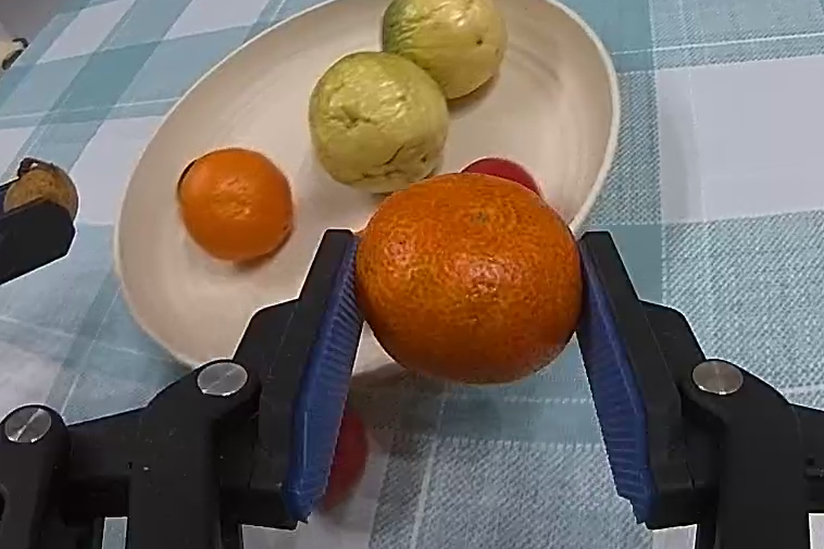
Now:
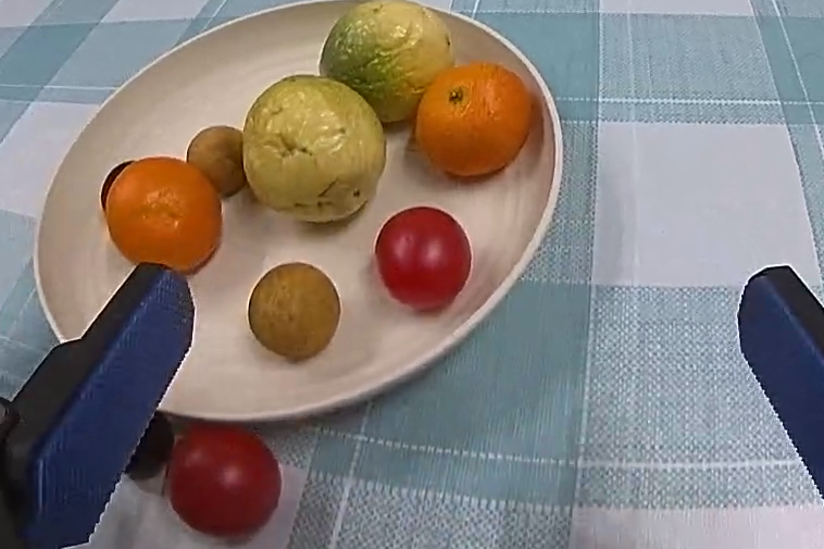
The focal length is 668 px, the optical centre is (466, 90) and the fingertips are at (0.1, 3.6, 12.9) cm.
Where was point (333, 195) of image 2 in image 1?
[400, 161]
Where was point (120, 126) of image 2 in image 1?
[188, 130]
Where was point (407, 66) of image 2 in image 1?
[462, 34]
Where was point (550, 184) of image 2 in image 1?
[609, 133]
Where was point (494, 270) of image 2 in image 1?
[562, 216]
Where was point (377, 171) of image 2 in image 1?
[442, 134]
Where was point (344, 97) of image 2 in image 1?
[402, 67]
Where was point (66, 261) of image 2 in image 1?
[148, 260]
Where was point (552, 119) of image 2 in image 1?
[608, 71]
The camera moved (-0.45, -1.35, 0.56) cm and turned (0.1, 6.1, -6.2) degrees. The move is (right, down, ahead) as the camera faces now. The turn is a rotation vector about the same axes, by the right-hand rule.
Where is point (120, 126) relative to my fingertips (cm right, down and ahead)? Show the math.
Match in image 1: (188, 130)
Lens distortion: too large to triangulate
Depth ≈ 26.2 cm
Right of the camera ≈ -15.0 cm
Down from the camera ≈ 1.6 cm
Offset = (right, down, depth) - fingertips = (-15.0, 1.6, 26.2) - (0.1, 3.6, 12.9) = (-15.1, -2.0, 13.3) cm
Would the fingertips close on that exact spot? no
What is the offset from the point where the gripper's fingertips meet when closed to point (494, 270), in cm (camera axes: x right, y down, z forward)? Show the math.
Match in image 1: (562, 216)
Lens distortion: small
Without the rotation = (562, 216) rotated by (-0.1, -6.1, 6.2) degrees = (476, 222)
Shift in y = 222 - 270 = -48 px
Pixels from centre = 222 - 90 = 132 px
Depth = (focal length × move down - pixels from centre × move ahead) / shift = (668 × (-1.35) - 132 × 0.56) / (-48) = (-901.8 - 73.92) / (-48) = -975.72 / (-48) = 20.3 cm
Right of the camera = (x - centre x) × depth / focal length = (494 - 466) × 20.3 / 668 = 0.9 cm
Down from the camera = (y - centre y) × depth / focal length = (270 - 90) × 20.3 / 668 = 5.5 cm
Offset = (right, down, depth) - fingertips = (0.9, 5.5, 20.3) - (0.1, 3.6, 12.9) = (0.8, 1.9, 7.4) cm
Would the fingertips close on that exact spot? no
